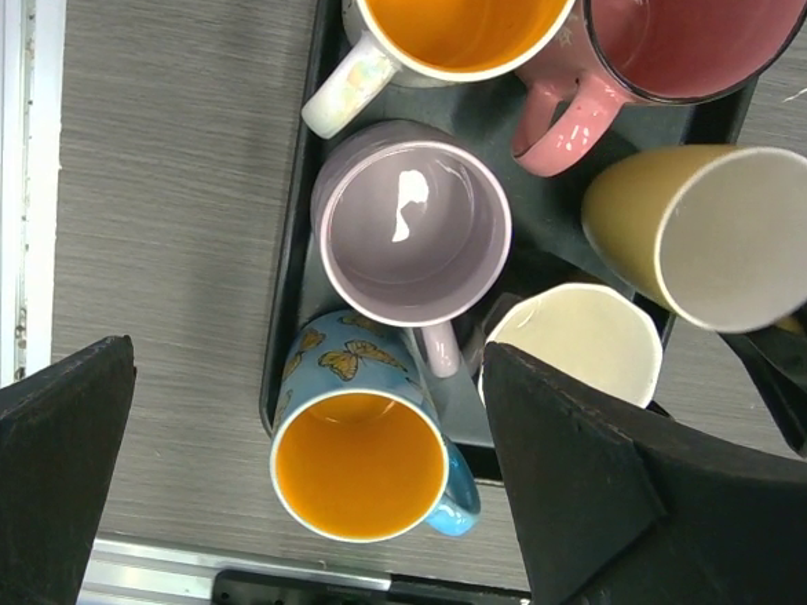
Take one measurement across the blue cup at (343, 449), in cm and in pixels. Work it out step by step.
True span ≈ 8.5 cm
Endpoints: (275, 484), (432, 404)
Apparent span = √((432 - 275)² + (484 - 404)²) = 176 px
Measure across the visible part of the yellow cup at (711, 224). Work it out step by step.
True span ≈ 7.9 cm
Endpoints: (711, 146), (711, 328)
Apparent span = 328 - 146 = 182 px
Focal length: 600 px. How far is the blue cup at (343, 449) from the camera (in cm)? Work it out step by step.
Distance = focal length × true span / apparent span = 600 × 8.5 / 176 = 29.0 cm
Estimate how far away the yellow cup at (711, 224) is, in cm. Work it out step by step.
Distance = focal length × true span / apparent span = 600 × 7.9 / 182 = 26.0 cm
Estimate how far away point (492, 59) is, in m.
0.245
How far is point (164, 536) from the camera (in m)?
0.436
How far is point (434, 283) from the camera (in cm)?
34.2
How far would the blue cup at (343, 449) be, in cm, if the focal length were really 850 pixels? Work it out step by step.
Distance = focal length × true span / apparent span = 850 × 8.5 / 176 = 41.1 cm
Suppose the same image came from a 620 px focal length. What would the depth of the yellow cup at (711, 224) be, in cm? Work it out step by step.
Distance = focal length × true span / apparent span = 620 × 7.9 / 182 = 26.9 cm
